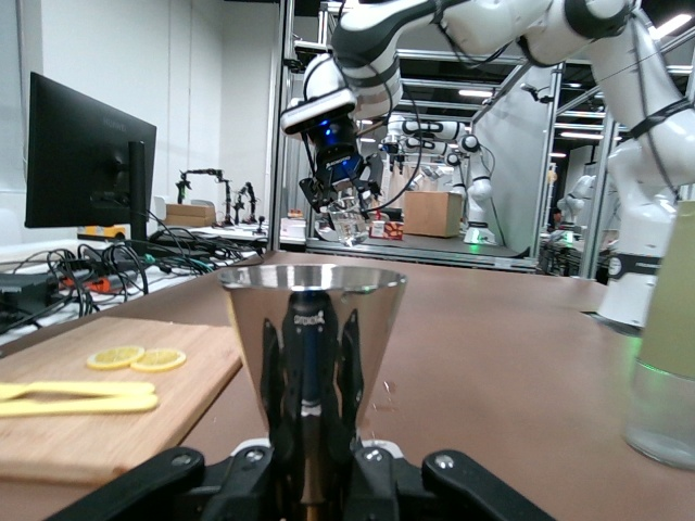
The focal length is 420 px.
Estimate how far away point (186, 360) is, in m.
0.480
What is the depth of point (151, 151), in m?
1.360
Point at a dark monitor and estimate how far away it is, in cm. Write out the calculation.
Location: (90, 167)
Opposite edges: (83, 225), (94, 99)
Apparent span = √((94 - 83)² + (225 - 99)²) = 126 px
True span ≈ 30.9 cm
Distance = focal length × true span / apparent span = 420 × 30.9 / 126 = 103.0 cm
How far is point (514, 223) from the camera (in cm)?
258.3
